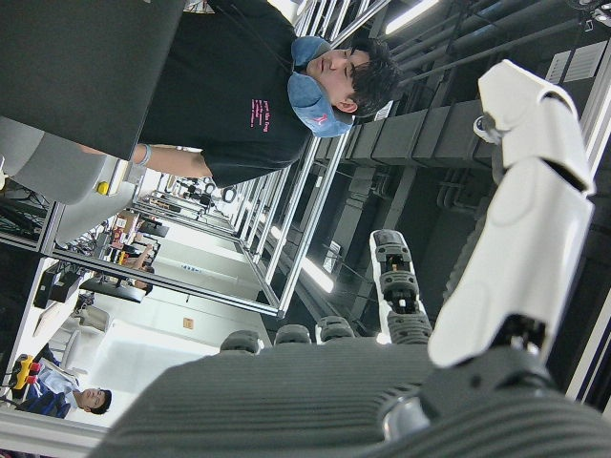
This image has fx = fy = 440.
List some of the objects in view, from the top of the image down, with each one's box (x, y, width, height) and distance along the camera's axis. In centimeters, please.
1. black t-shirt: [140, 0, 170, 187], 111.3 cm
2. blue neck pillow: [287, 36, 66, 101], 115.0 cm
3. gray chair: [0, 117, 106, 88], 182.0 cm

